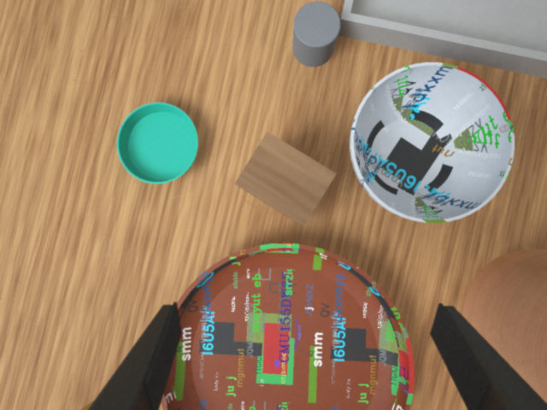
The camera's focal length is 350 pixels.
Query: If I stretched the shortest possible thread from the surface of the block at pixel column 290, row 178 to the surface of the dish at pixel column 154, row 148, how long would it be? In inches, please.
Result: 1.4
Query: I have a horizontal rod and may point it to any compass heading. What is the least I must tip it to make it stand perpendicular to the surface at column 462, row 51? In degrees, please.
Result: 0
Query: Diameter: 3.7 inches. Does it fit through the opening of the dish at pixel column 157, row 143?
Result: No.
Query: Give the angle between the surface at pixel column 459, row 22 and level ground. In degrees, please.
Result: 0
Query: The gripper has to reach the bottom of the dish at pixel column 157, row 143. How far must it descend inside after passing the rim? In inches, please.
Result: 0.3
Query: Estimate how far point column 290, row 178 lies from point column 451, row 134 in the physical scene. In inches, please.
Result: 4.3
